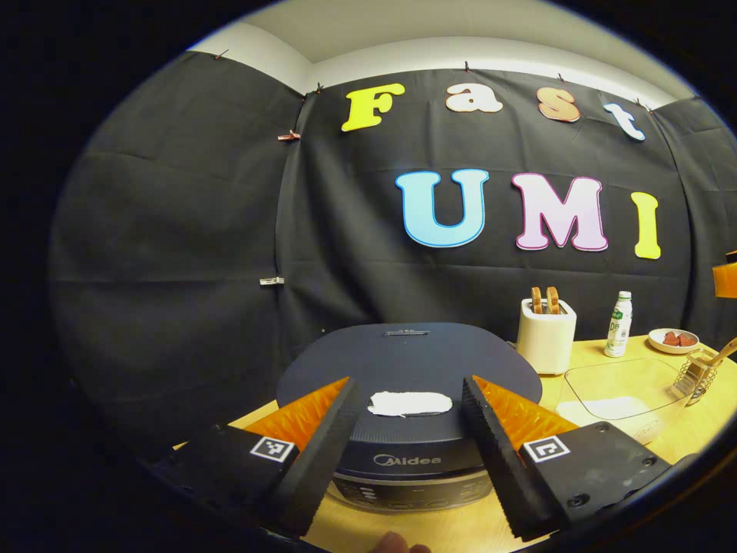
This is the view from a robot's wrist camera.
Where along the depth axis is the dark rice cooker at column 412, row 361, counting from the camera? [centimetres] 21.5
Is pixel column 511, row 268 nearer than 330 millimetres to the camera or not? Nope.
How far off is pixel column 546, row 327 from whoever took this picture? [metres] 0.402
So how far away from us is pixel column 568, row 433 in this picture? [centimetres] 5.0
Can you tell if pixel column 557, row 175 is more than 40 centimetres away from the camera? Yep.
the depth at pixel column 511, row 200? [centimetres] 68.6
